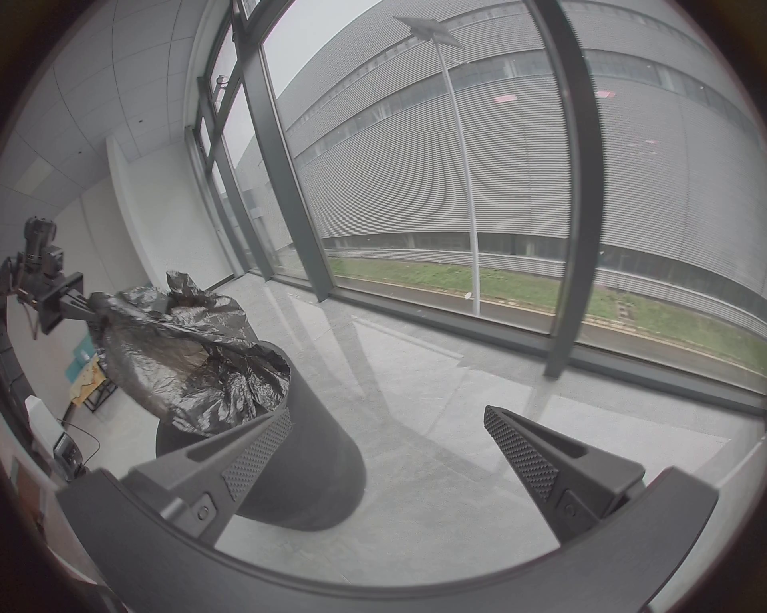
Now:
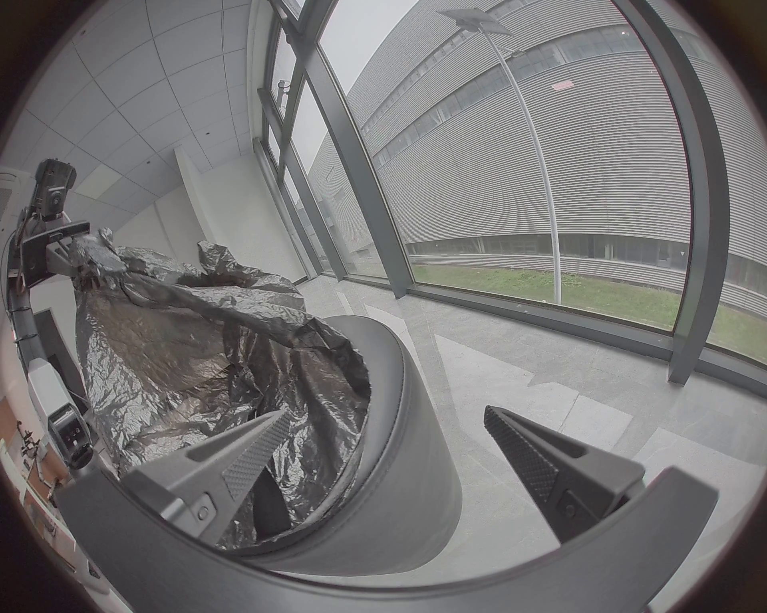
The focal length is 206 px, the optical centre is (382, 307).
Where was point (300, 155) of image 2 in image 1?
[229, 149]
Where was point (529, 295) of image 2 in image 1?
[428, 302]
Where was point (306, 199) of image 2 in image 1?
[231, 192]
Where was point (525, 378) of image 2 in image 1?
[418, 373]
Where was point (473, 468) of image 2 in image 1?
[375, 444]
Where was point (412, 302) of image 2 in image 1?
[332, 305]
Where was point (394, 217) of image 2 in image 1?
[316, 226]
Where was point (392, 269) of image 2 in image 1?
[313, 273]
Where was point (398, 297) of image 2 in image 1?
[320, 300]
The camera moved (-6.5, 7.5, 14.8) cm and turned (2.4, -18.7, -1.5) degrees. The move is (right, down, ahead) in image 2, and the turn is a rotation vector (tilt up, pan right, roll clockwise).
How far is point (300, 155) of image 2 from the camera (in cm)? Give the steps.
Match in image 1: (229, 149)
Lens distortion: too large to triangulate
Depth: about 177.6 cm
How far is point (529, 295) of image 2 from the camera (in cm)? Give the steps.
Match in image 1: (428, 302)
Lens distortion: too large to triangulate
Depth: about 73.4 cm
